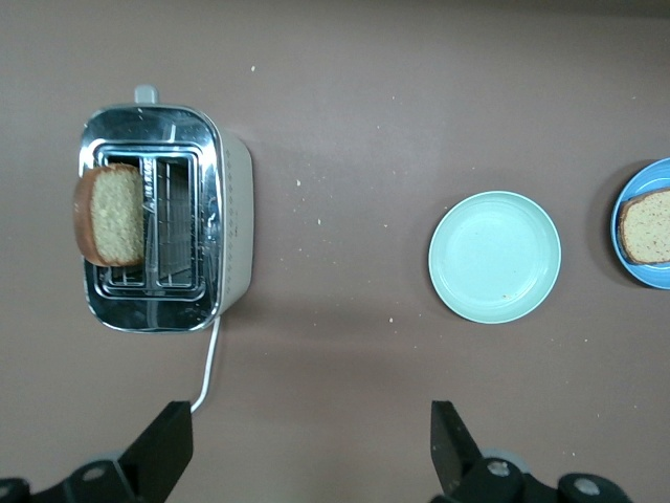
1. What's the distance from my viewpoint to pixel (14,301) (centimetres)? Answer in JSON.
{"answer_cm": 62.8}
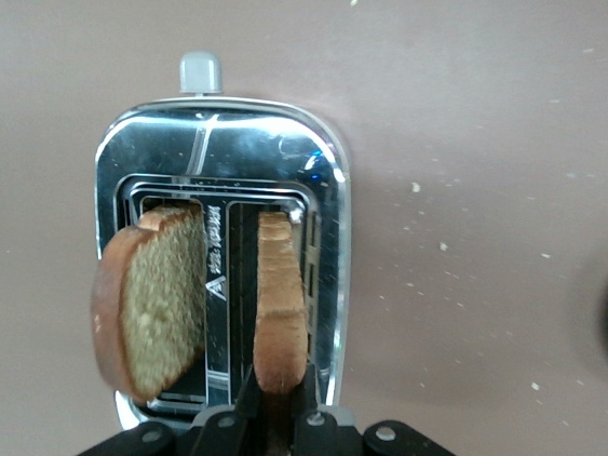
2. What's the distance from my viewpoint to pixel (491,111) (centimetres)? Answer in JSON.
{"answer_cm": 38.5}
